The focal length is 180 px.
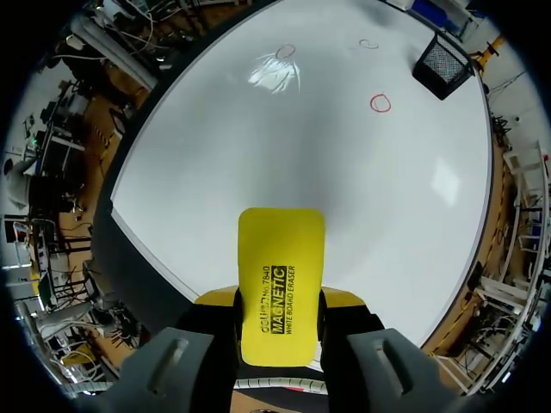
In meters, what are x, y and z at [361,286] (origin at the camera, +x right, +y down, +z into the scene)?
(0.093, 0.086, 0.180)

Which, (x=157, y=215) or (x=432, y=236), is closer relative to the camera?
(x=432, y=236)

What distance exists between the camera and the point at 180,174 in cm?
20.8

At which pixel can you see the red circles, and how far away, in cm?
[380,104], 18.4 cm

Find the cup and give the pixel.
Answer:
(442, 58)

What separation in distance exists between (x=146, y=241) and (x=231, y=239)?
0.463ft

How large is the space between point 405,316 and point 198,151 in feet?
1.151

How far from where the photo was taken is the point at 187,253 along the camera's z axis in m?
0.203

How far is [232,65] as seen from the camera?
0.687ft

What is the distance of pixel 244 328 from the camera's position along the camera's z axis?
0.086 meters

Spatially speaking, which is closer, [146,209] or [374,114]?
[374,114]

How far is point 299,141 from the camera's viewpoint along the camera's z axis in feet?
0.635

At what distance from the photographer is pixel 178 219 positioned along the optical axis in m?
0.206

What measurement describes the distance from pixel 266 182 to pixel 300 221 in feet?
0.366

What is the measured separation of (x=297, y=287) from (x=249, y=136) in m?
0.176

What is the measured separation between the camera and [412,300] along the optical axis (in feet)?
0.557

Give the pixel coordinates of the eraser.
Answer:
(280,292)

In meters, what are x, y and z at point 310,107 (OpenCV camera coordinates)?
(0.037, -0.125, 0.194)

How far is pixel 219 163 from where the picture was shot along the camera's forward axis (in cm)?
20.2
